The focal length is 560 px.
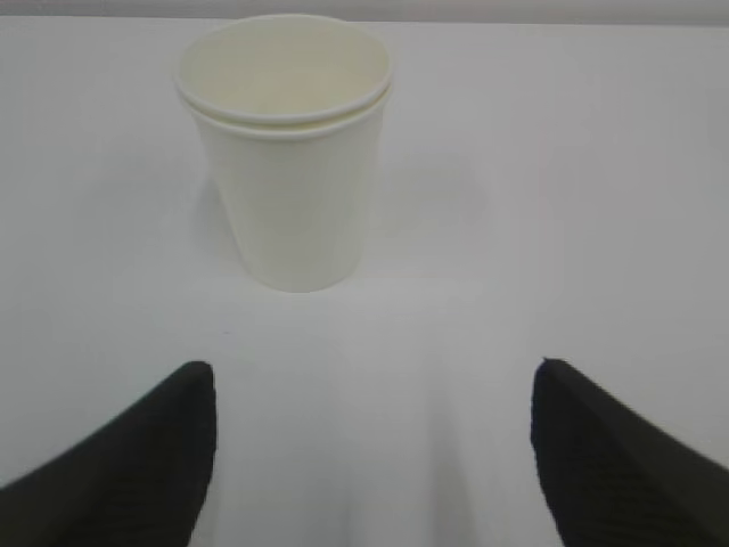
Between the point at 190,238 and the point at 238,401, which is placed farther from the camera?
the point at 190,238

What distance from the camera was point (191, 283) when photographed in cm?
22.5

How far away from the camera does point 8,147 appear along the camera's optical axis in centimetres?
28.9

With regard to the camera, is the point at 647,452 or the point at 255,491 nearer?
the point at 647,452

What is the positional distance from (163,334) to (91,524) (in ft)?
0.467

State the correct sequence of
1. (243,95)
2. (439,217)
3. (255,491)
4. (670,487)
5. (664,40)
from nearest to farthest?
(670,487)
(255,491)
(243,95)
(439,217)
(664,40)

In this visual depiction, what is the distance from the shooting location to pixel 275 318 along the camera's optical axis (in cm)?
21.4

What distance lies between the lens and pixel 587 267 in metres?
0.237

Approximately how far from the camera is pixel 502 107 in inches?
13.04

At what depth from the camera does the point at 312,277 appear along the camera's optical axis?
0.725ft

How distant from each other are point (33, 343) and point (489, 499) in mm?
164

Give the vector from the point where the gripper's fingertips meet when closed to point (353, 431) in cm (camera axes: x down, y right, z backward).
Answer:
(2.5, -0.6, -6.0)

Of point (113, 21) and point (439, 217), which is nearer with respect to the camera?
point (439, 217)

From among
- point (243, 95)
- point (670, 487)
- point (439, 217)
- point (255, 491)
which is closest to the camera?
point (670, 487)

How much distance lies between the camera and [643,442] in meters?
0.084

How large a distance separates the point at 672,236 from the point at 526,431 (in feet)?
0.420

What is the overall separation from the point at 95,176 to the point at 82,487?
23.1 centimetres

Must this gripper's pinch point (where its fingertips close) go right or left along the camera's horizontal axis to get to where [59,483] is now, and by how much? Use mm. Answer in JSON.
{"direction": "left", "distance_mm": 43}

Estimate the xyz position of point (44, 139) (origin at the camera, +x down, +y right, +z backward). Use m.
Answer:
(-0.060, -0.167, -0.295)

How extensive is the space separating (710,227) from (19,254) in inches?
11.84

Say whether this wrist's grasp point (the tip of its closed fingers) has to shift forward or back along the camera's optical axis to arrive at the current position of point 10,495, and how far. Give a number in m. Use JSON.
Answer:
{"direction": "back", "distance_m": 0.048}

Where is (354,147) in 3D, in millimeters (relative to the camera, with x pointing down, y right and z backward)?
(-35, -3, -182)

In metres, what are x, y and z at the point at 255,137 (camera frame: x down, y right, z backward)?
(-0.035, -0.032, -0.166)

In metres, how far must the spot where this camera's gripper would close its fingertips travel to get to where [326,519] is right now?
0.061

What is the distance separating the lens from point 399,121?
31.8cm

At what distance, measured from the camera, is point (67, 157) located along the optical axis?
11.18 inches

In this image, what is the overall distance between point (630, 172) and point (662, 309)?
94mm
